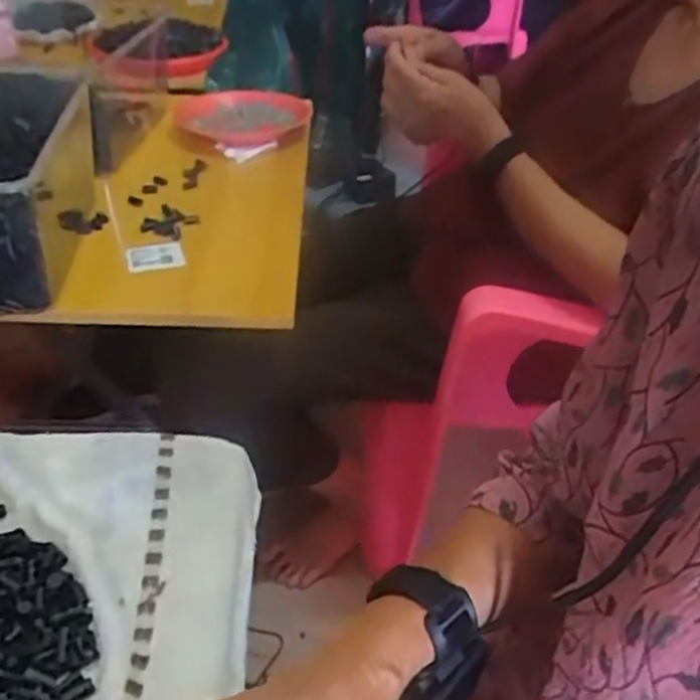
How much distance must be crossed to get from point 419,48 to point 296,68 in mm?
1595

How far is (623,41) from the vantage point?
2.710 feet

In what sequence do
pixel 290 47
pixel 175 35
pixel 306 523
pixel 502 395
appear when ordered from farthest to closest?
1. pixel 290 47
2. pixel 175 35
3. pixel 306 523
4. pixel 502 395

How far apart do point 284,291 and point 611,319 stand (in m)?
0.698

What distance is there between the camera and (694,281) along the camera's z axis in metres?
0.274

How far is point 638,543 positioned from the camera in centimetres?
30.3

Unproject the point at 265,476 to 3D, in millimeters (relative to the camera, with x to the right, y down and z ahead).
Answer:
(-108, 160, 908)

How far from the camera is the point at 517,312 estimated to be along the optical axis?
719mm

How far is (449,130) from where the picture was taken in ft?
2.501

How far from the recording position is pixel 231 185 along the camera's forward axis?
37.32 inches

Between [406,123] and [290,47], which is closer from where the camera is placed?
[406,123]

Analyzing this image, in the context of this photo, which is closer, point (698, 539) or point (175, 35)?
point (698, 539)

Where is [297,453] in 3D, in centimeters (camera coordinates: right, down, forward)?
(-6.7, 13.2, 91.4)

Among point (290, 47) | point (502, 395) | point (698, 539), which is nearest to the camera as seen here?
point (698, 539)

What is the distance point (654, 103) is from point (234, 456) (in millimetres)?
577

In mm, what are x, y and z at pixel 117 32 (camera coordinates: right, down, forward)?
(-449, -612, 1381)

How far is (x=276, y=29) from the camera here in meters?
2.080

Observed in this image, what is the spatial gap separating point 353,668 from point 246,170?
2.462ft

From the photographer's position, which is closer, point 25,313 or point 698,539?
point 698,539

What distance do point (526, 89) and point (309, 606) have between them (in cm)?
74.6

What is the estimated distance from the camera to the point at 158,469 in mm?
531

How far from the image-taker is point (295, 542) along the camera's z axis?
1.022m

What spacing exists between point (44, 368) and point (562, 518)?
3.185 feet
